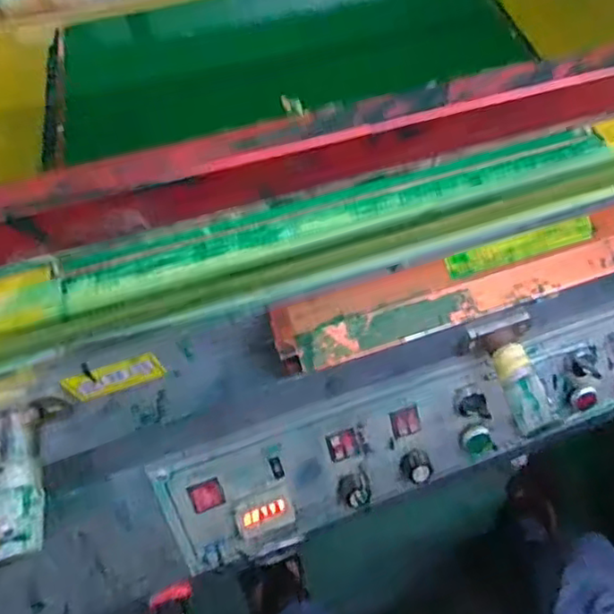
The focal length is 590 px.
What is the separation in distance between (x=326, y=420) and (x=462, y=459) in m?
0.139

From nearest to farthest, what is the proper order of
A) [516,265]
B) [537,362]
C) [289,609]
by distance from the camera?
[516,265] < [537,362] < [289,609]

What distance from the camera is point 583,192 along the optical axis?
445mm

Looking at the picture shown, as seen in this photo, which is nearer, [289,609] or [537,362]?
[537,362]

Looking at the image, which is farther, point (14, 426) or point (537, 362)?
point (537, 362)

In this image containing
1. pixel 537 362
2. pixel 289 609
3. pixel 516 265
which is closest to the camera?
pixel 516 265

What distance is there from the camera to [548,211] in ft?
1.474

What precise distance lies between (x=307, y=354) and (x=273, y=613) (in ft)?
2.907

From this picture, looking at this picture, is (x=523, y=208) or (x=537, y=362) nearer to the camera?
(x=523, y=208)

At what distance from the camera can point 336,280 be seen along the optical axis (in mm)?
440

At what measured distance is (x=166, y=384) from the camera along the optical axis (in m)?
0.479

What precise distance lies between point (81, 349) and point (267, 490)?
213 mm

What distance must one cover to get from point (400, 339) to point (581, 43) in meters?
0.452

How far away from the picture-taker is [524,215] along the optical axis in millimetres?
452

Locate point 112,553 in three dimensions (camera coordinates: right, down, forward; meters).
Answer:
(-0.150, 0.193, 0.572)

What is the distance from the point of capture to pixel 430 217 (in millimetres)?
447

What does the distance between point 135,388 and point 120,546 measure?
168 mm

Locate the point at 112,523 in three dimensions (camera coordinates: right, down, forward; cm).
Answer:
(-14.7, 16.5, 55.4)

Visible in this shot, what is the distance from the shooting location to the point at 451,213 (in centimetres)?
45.0

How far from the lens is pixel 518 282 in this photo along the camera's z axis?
0.419m

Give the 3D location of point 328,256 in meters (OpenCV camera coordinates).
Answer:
(0.019, -0.041, 0.442)

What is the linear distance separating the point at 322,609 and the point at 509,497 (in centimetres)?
41.0

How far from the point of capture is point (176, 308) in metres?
0.442
